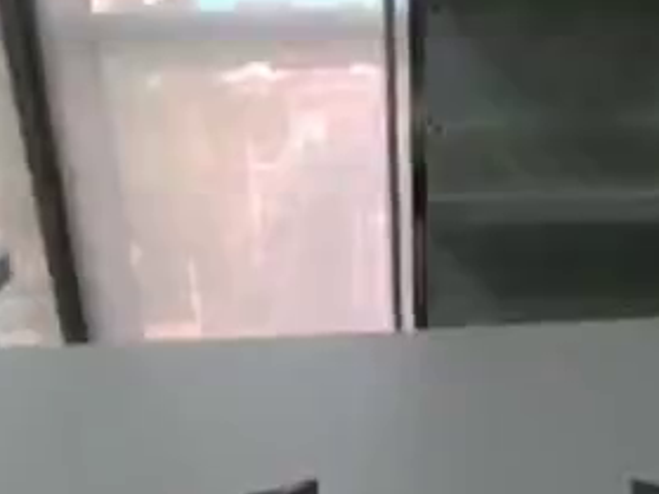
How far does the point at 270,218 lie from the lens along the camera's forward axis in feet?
5.413

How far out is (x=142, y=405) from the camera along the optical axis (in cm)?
41.9

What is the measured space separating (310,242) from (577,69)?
64.3 centimetres

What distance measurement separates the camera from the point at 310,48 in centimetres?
154.0

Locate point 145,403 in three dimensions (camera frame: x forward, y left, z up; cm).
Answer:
(41.9, 9.5, -8.2)

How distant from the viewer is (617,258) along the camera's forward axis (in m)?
1.366

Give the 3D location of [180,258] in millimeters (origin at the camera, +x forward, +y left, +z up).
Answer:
(1697, 306, -28)

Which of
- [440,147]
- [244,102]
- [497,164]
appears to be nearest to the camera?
[497,164]

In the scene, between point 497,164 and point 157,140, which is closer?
point 497,164

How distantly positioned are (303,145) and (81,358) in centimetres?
115.5

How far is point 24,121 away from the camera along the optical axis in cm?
162.6

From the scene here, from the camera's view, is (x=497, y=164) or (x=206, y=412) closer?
(x=206, y=412)

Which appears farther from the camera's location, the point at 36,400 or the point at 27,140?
the point at 27,140

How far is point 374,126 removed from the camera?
1561 mm

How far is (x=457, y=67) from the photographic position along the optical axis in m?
1.329

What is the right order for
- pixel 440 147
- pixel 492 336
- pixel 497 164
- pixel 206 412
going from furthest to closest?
pixel 440 147, pixel 497 164, pixel 492 336, pixel 206 412

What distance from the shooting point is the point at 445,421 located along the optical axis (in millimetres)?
379

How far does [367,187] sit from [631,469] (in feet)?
4.238

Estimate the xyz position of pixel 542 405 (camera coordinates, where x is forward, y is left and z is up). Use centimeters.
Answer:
(38.7, -11.0, -8.1)

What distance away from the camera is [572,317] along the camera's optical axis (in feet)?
4.608

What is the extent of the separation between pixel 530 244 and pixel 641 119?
0.294 m

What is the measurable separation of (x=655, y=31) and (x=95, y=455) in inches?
48.23

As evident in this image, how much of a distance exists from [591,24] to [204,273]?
3.016 ft
